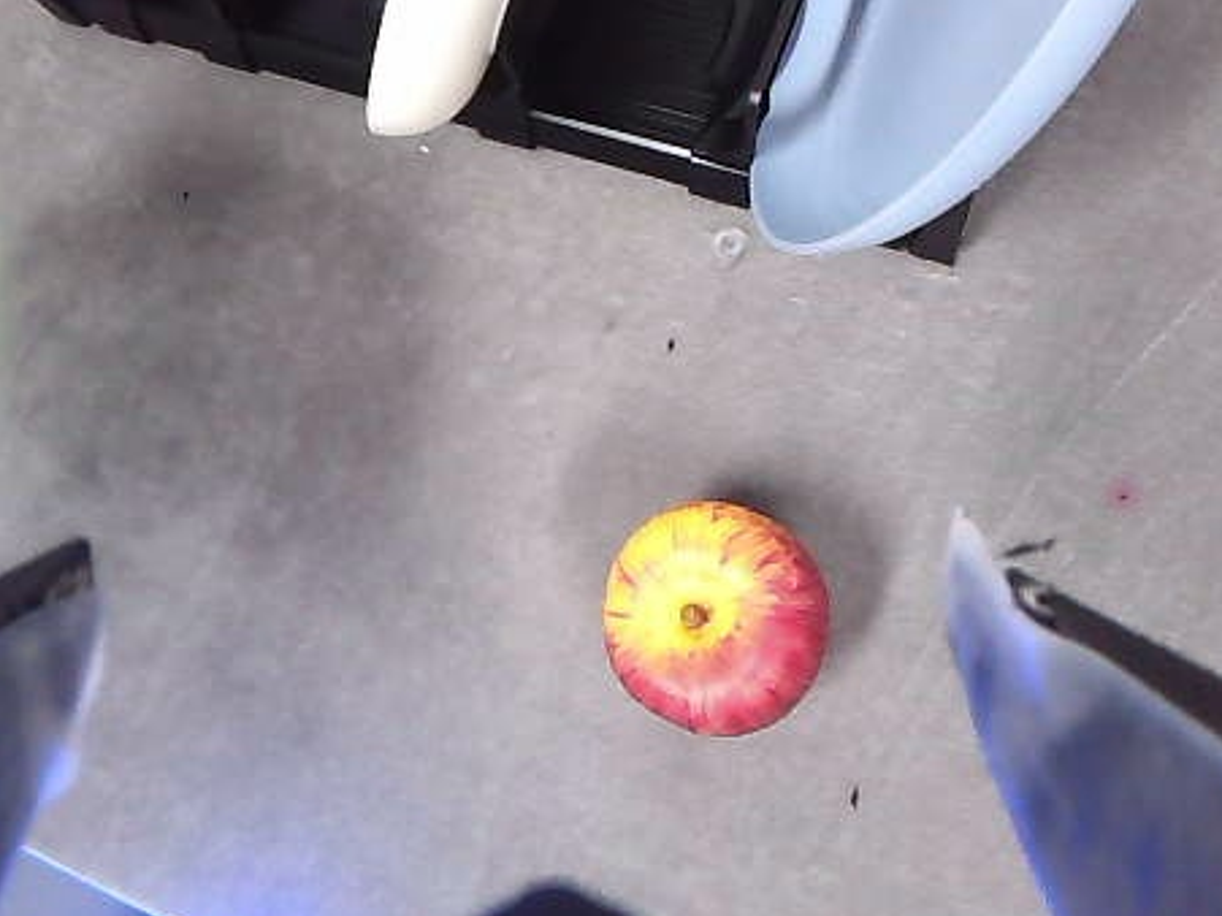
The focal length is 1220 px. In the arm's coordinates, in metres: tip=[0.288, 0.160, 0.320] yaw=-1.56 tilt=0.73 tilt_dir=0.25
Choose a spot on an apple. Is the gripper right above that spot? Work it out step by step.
Apple: pixel (719, 619)
Going straight down, the gripper lands at: (706, 707)
Gap right in the image ~ 0.009 m
Gap up in the image ~ 0.022 m
Image right, in the arm's axes = (cos(yaw), sin(yaw)) = (cos(-1.56), sin(-1.56)) = (0.011, -1.000)
Image up, in the arm's axes = (-sin(yaw), cos(yaw)) = (1.000, 0.011)
Move = gap right * image right + gap up * image up = 0.009 * (0.011, -1.000) + 0.022 * (1.000, 0.011) = (0.022, -0.009) m
Goal = tip + move = (0.288, 0.160) + (0.022, -0.009) = (0.310, 0.151) m
Length of the move = sqrt(0.022**2 + (-0.009)**2) = 0.024 m
Lined up (within 0.02 m)? 0.024 >= 0.02, so no
